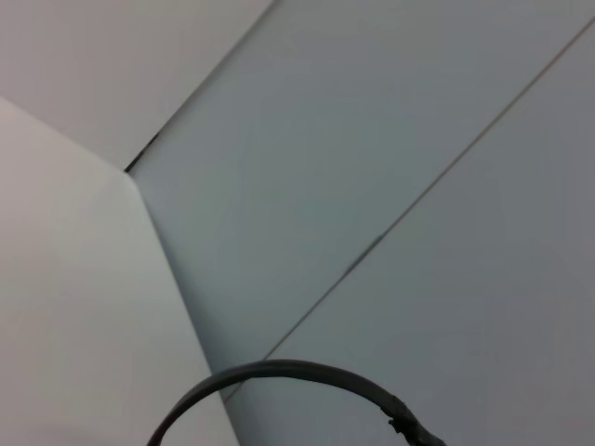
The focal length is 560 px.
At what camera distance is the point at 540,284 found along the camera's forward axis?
1.278 feet

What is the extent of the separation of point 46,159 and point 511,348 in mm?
510

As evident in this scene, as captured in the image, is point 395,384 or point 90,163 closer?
point 395,384

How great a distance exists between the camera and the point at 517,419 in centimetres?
36.3

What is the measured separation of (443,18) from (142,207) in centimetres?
42.8

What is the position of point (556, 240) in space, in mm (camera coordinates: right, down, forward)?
(176, 11, 395)

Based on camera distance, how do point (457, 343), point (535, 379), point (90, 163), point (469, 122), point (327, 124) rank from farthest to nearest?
point (90, 163), point (327, 124), point (469, 122), point (457, 343), point (535, 379)

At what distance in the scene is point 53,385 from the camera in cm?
36.3

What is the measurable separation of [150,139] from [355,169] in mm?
358

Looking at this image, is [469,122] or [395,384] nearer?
[395,384]

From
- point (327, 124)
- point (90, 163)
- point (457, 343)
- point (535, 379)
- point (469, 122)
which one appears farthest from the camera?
point (90, 163)

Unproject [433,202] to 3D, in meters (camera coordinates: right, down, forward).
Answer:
(0.109, -0.019, 0.473)

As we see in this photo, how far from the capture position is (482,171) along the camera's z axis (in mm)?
455

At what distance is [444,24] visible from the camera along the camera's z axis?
21.31 inches

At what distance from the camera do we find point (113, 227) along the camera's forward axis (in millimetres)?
617

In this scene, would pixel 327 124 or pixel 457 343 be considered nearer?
pixel 457 343

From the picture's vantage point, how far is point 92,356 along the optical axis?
0.42 metres

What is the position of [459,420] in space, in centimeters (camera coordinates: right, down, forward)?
(10.6, 13.4, 38.6)

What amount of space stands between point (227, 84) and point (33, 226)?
0.33 metres

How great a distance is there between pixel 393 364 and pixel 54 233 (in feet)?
1.05

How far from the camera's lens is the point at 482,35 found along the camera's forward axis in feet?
1.67

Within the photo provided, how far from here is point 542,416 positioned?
35.5 centimetres

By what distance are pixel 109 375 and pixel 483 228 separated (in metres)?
0.30
